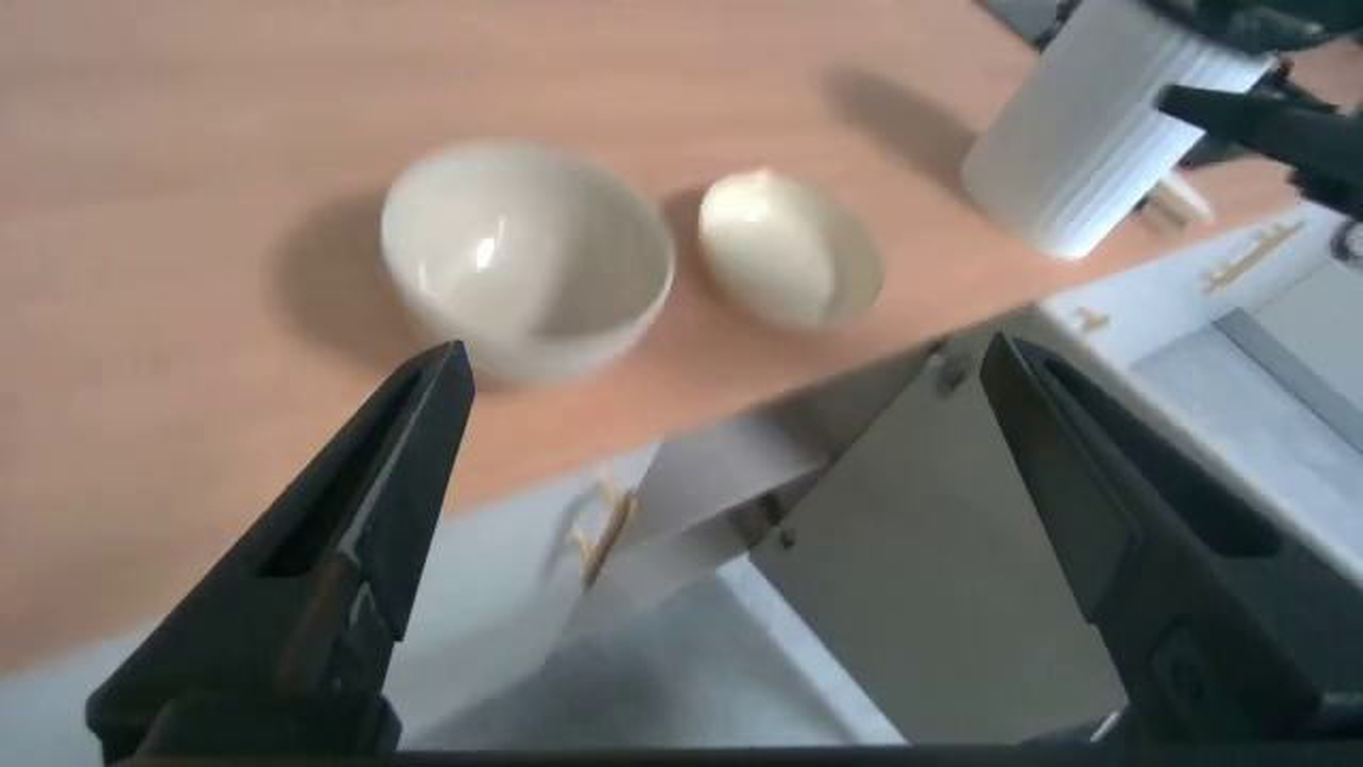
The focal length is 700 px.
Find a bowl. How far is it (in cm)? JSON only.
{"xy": [789, 246], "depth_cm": 50.7}
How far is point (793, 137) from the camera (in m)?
0.59
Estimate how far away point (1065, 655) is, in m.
0.77
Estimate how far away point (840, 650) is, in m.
1.05
